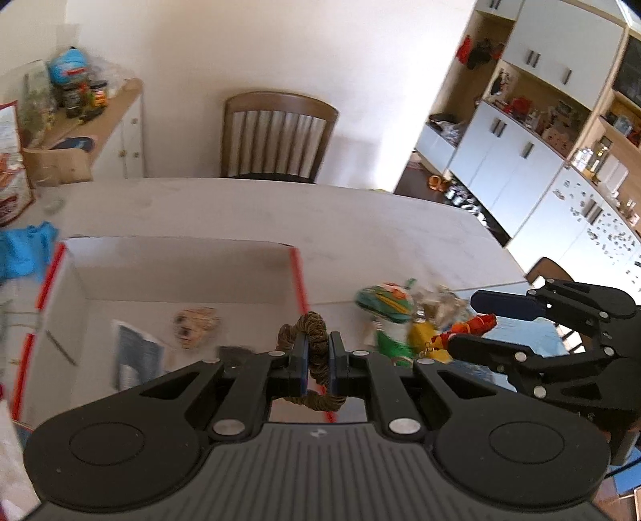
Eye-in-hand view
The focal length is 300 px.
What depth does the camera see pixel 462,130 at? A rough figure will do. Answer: 2.4 m
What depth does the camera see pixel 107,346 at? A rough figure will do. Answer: 0.3 m
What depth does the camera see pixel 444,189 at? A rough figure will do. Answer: 2.6 m
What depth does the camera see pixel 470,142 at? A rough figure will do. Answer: 2.3 m
